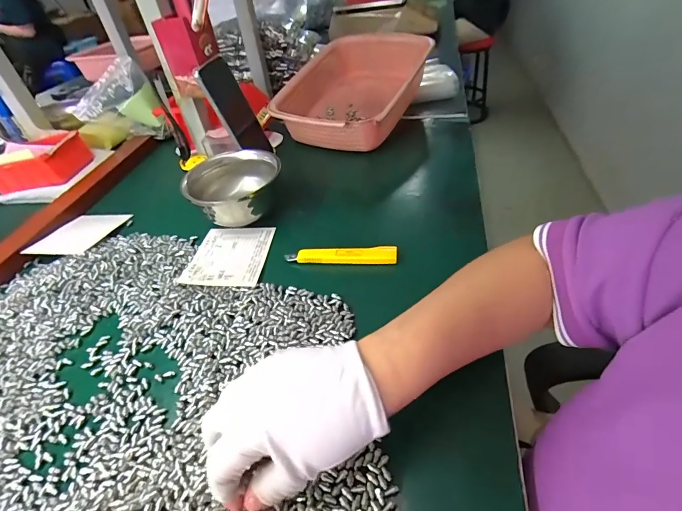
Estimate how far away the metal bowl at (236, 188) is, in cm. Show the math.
Opposite edges: (180, 187), (274, 187)
True size across the view ~ 13.0 cm
Size in the image = 274 - 180 = 94 px
Focal length ~ 370 px
Distance from the camera = focal length * true size / size in the image = 370 * 13.0 / 94 = 51.2 cm
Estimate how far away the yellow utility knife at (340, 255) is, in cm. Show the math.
Opposite edges: (285, 255), (397, 255)
True size across the view ~ 13.0 cm
Size in the image = 397 - 285 = 112 px
Distance from the camera = focal length * true size / size in the image = 370 * 13.0 / 112 = 42.9 cm
